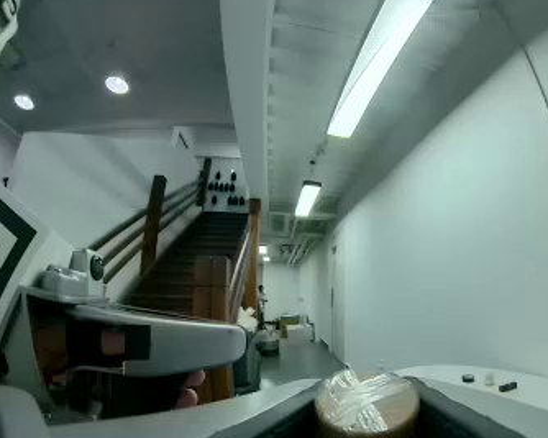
closer to camera (the point at (181, 256) vs the point at (294, 315)) = the point at (181, 256)
the point at (466, 225) depth estimate = 1.0 m
camera range to the point at (292, 166) = 3.3 m
camera-to-point at (399, 120) distance = 2.0 m
